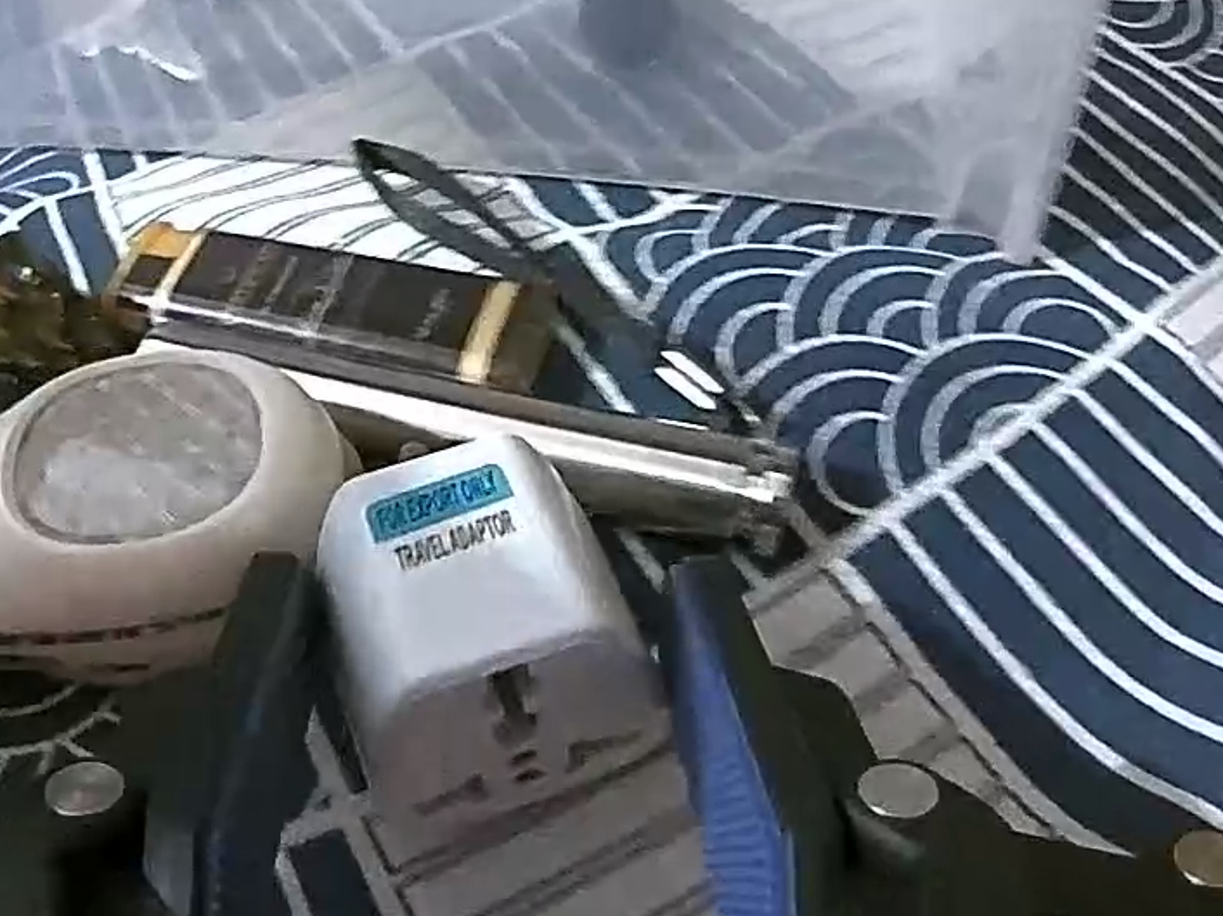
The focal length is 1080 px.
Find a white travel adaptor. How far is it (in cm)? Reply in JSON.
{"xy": [494, 669], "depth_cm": 10.6}
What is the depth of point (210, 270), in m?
0.19
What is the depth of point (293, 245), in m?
0.19
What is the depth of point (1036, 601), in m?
0.13
